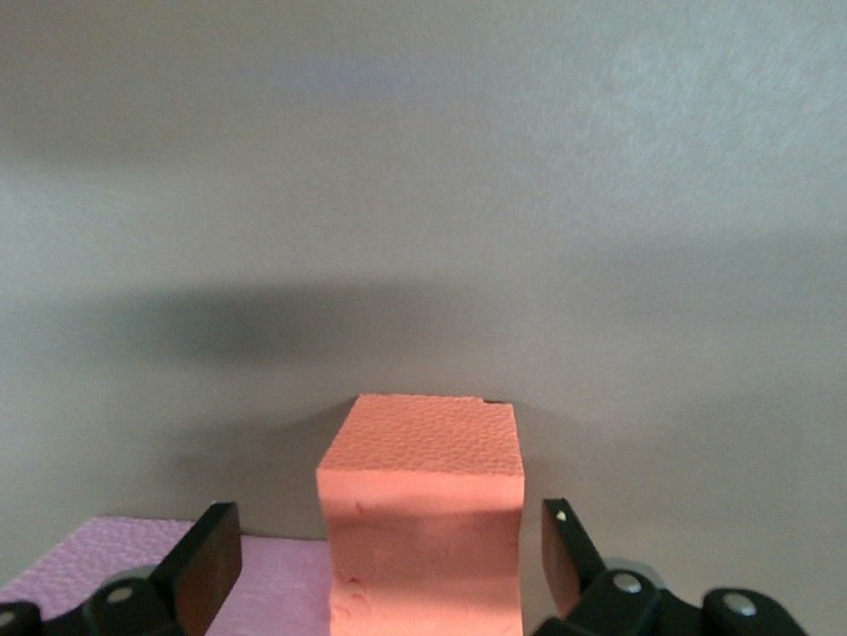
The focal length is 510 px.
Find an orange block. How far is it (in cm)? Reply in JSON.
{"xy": [421, 471], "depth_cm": 14.3}
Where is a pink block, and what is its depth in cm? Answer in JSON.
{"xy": [278, 596], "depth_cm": 18.7}
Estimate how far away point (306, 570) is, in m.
0.201
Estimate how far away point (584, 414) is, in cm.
19.4
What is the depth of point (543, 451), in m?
0.199
